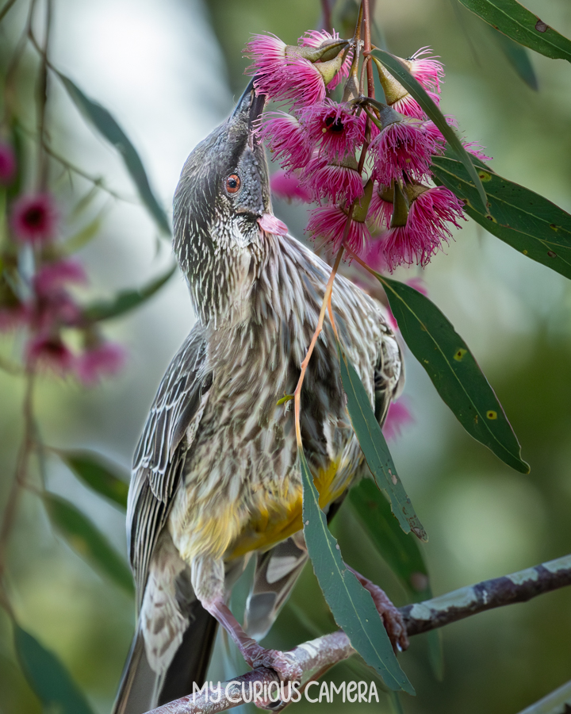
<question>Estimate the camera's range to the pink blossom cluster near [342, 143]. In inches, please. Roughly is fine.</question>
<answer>About 18 in from the camera.</answer>
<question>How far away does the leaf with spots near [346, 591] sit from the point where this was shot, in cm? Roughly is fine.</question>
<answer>47 cm from the camera.</answer>
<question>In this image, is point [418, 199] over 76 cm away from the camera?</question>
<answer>No</answer>
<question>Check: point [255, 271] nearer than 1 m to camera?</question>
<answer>Yes</answer>
